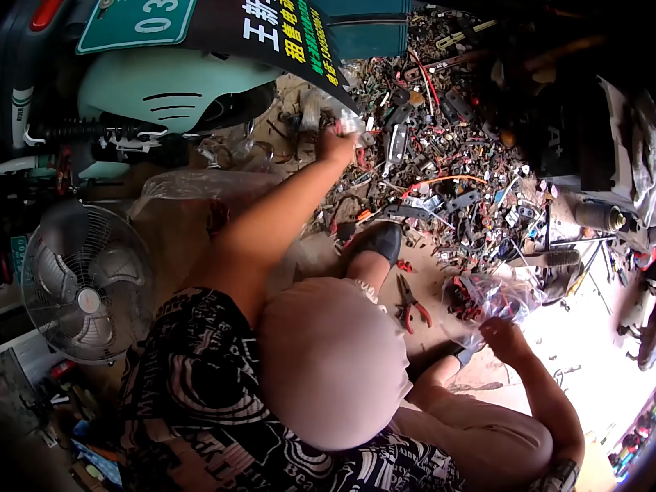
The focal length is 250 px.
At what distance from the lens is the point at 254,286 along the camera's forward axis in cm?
24.0

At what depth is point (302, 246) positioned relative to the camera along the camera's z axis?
565 millimetres

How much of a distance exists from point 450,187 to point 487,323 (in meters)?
0.292

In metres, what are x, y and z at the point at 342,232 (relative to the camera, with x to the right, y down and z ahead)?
(0.033, -0.029, 0.562)

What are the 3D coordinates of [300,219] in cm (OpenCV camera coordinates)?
(-3.8, -3.6, 34.3)

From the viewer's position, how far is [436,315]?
0.549m

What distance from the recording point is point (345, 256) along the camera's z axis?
1.845 feet

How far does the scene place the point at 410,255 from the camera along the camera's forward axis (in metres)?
0.546

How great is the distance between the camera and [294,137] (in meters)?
0.548

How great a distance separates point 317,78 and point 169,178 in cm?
24.1

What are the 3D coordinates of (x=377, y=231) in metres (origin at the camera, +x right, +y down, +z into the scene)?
(0.104, -0.031, 0.530)

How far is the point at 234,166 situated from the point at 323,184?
0.293 metres

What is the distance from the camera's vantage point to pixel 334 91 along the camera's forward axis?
247 mm

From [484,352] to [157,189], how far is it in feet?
2.628

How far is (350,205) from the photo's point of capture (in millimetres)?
556

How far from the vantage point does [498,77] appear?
14.69 inches

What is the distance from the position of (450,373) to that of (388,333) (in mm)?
513
